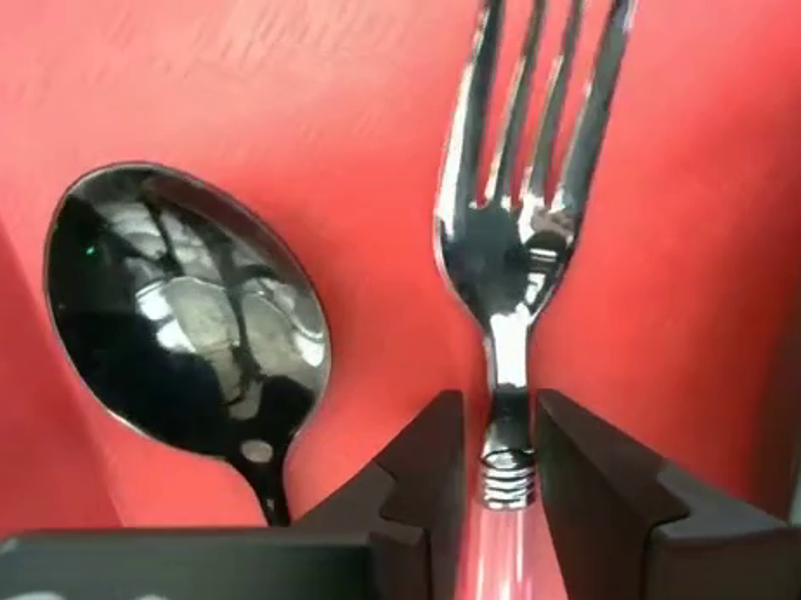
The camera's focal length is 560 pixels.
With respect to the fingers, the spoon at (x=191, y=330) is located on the left.
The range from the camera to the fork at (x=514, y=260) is 10 centimeters.
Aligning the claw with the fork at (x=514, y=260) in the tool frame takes 0 centimeters right and 3 centimeters up.
